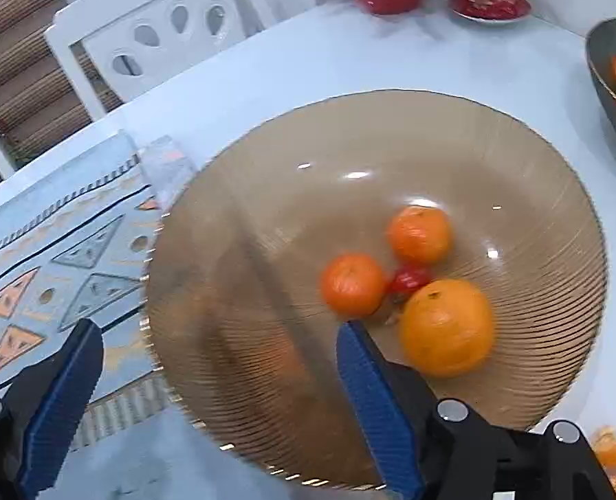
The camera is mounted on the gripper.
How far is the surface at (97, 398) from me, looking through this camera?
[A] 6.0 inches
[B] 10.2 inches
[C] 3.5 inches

[B]

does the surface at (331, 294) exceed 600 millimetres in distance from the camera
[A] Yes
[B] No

[B]

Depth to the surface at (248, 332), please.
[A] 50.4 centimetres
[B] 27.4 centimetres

[B]

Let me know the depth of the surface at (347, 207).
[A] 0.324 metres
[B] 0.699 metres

[A]

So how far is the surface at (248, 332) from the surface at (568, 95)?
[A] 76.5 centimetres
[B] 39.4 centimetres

[B]

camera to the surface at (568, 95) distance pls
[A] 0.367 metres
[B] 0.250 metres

[A]

